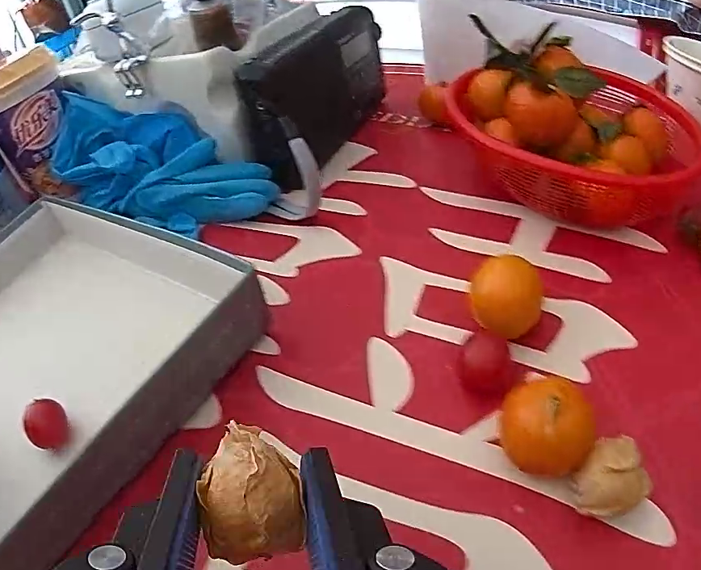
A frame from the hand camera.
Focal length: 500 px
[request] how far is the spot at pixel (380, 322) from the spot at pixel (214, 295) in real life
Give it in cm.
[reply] 8.3
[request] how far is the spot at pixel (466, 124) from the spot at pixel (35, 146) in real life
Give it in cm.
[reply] 30.3
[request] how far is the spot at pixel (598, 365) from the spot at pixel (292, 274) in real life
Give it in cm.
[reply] 15.9
